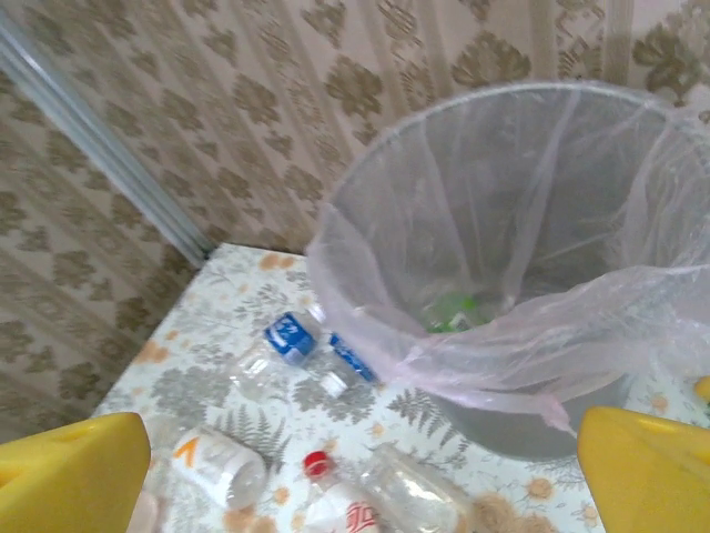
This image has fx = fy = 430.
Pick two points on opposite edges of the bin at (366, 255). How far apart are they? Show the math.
Real size: about 34.4 cm
Opposite edges: (508, 86), (508, 454)
Size in the image = 454 - 86 = 368 px
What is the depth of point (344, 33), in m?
0.403
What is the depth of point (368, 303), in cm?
27.5
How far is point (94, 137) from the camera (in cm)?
70.3
